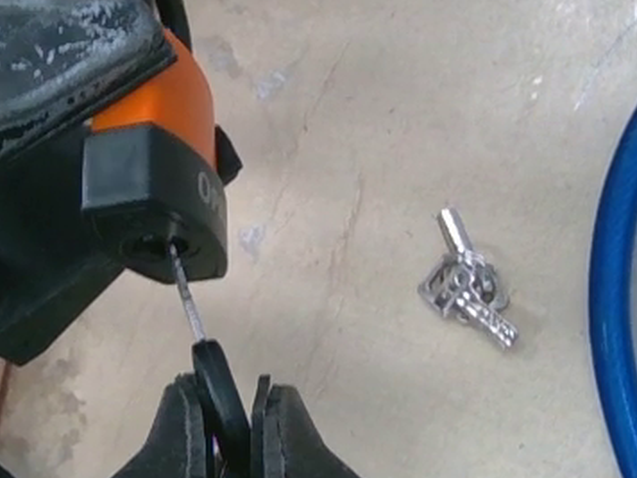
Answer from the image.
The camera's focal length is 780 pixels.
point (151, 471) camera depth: 10.1 cm
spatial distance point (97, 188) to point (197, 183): 1.9 cm
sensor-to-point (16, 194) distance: 18.8 cm
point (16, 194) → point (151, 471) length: 11.0 cm
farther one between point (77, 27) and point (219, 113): Point (219, 113)
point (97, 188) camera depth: 13.8 cm
